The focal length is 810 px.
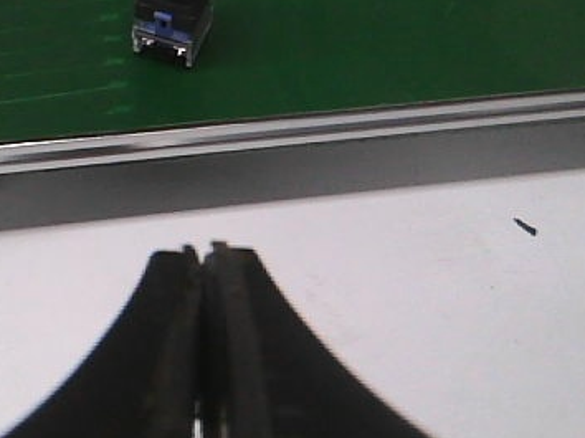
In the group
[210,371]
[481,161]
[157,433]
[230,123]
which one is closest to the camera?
[157,433]

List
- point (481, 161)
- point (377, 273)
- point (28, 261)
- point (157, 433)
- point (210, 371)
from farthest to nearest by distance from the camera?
1. point (481, 161)
2. point (377, 273)
3. point (28, 261)
4. point (210, 371)
5. point (157, 433)

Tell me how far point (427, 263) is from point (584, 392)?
0.282 feet

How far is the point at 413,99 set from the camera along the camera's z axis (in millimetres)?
379

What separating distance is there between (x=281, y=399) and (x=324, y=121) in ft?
0.972

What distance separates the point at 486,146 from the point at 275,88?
0.147 meters

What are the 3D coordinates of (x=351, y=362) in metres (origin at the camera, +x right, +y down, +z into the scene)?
(0.026, 0.064, 0.383)

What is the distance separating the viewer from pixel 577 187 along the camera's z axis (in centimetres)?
45.5

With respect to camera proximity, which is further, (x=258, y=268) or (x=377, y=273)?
(x=377, y=273)

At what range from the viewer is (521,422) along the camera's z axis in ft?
1.251

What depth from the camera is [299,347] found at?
0.091 m

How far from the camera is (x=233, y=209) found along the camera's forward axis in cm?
41.6

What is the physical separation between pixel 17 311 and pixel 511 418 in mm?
224

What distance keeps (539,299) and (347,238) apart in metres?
0.094

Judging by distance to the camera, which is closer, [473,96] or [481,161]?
[473,96]

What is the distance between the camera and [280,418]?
7.6cm

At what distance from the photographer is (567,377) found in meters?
0.396

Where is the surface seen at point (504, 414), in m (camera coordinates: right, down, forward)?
(0.091, 0.083, 0.382)

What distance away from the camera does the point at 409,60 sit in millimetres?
392

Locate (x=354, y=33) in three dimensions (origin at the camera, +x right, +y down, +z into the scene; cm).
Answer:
(3.1, -9.1, 39.8)

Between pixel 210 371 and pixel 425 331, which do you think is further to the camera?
pixel 425 331

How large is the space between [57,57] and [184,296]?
287mm

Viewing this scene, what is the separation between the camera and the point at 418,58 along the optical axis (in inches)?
15.51
